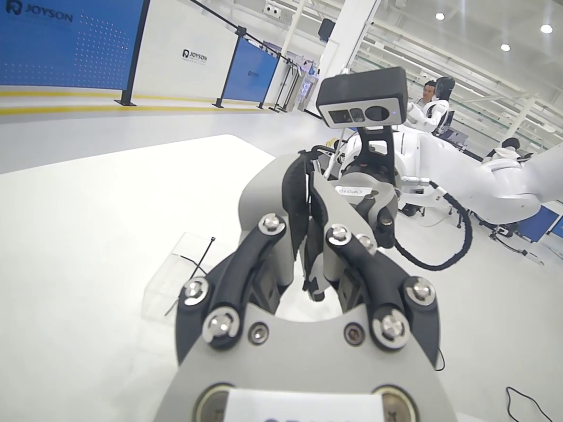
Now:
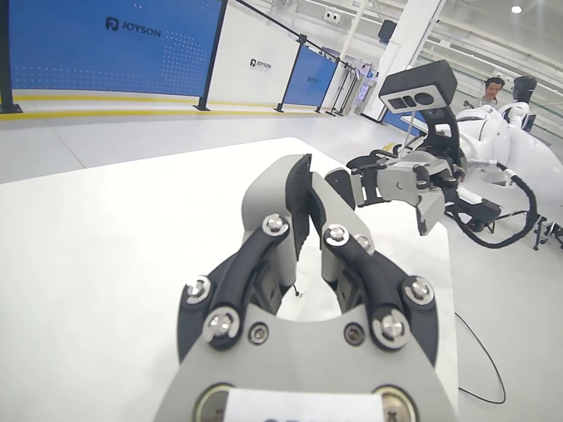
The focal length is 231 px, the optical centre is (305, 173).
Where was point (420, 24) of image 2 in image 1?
[356, 25]
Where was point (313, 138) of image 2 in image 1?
[257, 135]
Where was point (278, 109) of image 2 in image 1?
[217, 105]
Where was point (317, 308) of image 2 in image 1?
hidden
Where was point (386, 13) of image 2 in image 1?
[325, 11]
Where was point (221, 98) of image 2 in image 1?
[149, 92]
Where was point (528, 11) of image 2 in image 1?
[450, 18]
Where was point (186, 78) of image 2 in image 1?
[105, 69]
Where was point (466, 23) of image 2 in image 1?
[397, 27]
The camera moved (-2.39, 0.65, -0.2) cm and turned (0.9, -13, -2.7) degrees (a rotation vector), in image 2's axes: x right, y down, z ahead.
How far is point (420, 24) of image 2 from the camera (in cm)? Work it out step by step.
Same point in image 1: (356, 25)
Lens distortion: small
With the camera's turn undone = (356, 25) rotated by (-0.9, 13, 2.7) degrees = (422, 22)
Parallax in x = 422 − 420 = 2 px, too small to triangulate
Estimated depth ≈ 324.8 cm
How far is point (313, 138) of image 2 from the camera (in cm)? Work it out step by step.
Same point in image 1: (257, 135)
Lens distortion: small
With the camera's turn undone = (257, 135) rotated by (-0.9, 13, 2.7) degrees = (312, 139)
Parallax in x = 312 − 313 = -1 px, too small to triangulate
Estimated depth ≈ 317.0 cm
